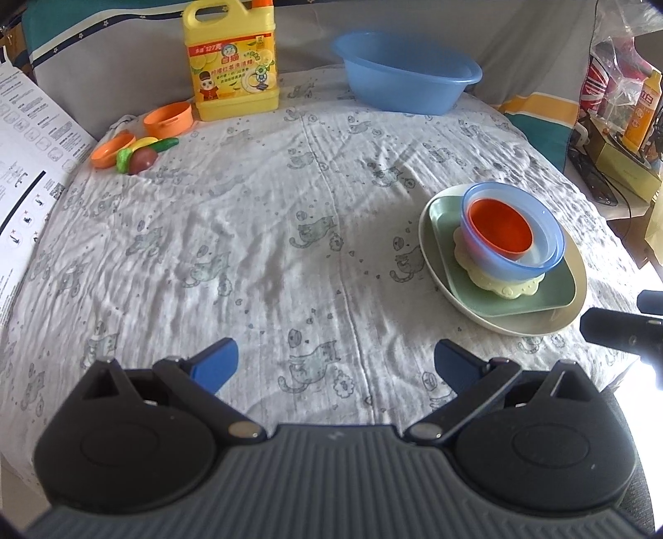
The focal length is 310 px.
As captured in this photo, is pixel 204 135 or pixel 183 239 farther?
pixel 204 135

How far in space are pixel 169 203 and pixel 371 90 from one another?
14.20 inches

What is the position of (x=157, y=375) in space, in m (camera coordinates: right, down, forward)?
(-0.056, 0.034, 0.081)

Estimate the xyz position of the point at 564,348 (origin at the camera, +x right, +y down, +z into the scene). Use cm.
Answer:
(20.3, 7.3, 21.0)

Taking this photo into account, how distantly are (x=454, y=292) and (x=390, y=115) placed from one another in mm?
352

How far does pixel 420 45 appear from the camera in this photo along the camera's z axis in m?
0.52

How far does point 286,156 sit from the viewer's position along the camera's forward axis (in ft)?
1.27

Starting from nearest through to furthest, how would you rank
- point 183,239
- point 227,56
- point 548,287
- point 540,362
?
point 540,362 < point 548,287 < point 183,239 < point 227,56

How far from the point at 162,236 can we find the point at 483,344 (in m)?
0.33

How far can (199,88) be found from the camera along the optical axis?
42.2cm

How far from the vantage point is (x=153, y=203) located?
329mm

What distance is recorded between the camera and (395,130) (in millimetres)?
440

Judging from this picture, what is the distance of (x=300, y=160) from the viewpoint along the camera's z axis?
0.38 m

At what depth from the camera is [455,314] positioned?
24.0cm

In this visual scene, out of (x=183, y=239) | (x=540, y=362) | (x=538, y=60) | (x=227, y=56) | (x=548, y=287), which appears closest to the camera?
(x=540, y=362)

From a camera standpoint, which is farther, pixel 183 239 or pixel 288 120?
pixel 288 120

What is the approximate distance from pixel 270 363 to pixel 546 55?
785 millimetres

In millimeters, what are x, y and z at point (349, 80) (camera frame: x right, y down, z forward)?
(27, -337, 487)

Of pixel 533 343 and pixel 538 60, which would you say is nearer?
pixel 533 343

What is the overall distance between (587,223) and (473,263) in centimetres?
25.8

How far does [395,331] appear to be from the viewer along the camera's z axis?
23.2 centimetres

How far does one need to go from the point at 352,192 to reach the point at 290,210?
7.5 cm

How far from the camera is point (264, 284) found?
25.8cm
